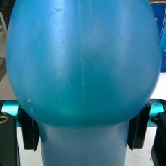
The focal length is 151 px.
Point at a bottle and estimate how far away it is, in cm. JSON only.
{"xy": [81, 69], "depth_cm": 4.7}
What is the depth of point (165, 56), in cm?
34.3
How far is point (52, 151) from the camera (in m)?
0.074
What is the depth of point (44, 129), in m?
0.071
